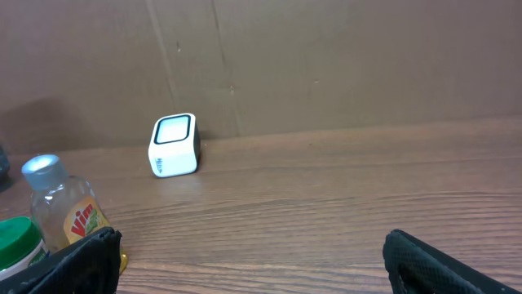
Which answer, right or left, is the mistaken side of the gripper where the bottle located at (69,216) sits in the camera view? right
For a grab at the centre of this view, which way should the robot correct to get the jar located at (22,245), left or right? left
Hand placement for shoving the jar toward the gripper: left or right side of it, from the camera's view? left
